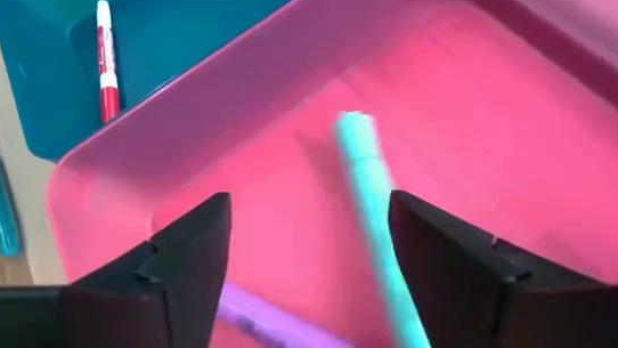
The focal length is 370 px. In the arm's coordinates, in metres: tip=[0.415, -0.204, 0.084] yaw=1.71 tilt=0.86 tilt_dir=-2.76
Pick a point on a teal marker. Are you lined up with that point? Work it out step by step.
Teal marker: at (374, 215)
Going straight down, the gripper lands at: (348, 255)
Offset right in the picture ~ 0.016 m
Offset up in the picture ~ 0.018 m
Picture right, in the arm's axes = (cos(yaw), sin(yaw)) = (cos(1.71), sin(1.71)) = (-0.139, 0.990)
Picture up, in the arm's axes = (-sin(yaw), cos(yaw)) = (-0.990, -0.139)
Move = offset right * picture right + offset up * picture up = 0.016 * (-0.139, 0.990) + 0.018 * (-0.990, -0.139) = (-0.020, 0.013) m
Target = tip + move = (0.415, -0.204) + (-0.020, 0.013) = (0.395, -0.191) m
Distance to move = sqrt((-0.020)**2 + 0.013**2) = 0.024 m
Lined up (within 0.02 m)? 0.024 >= 0.02, so no
